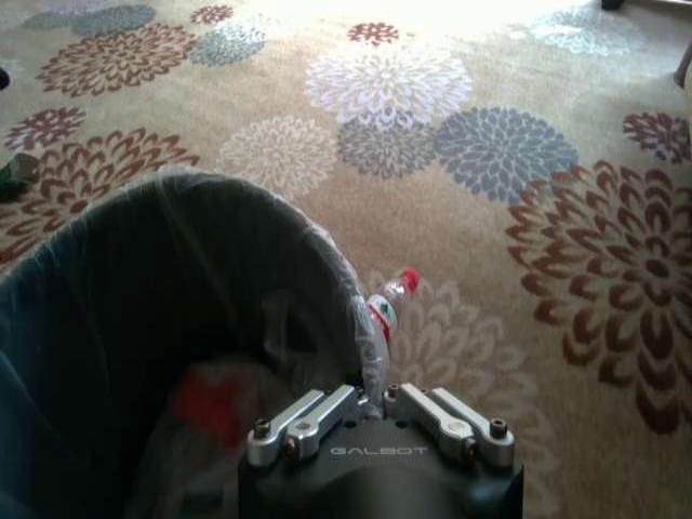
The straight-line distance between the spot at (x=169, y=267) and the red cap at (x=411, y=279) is 46.4 cm.
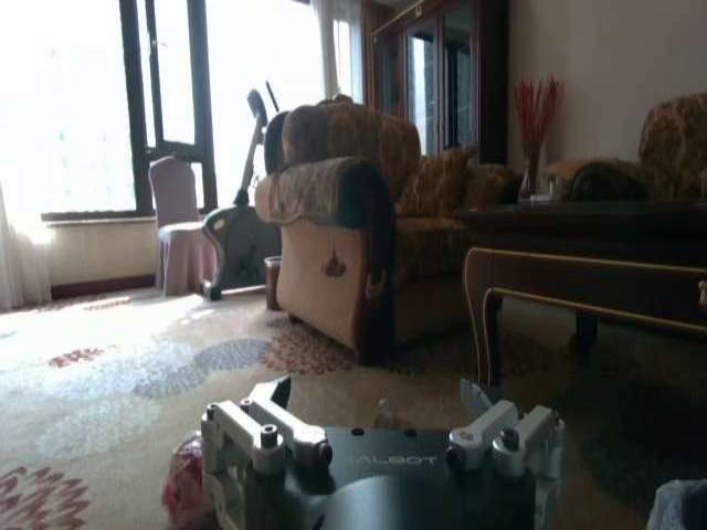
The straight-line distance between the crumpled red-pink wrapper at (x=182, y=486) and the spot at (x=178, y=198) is 290.2 cm.
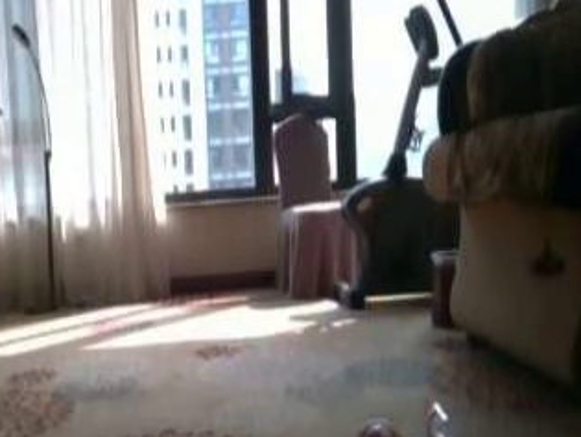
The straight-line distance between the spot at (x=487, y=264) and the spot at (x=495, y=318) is 17.2 cm.
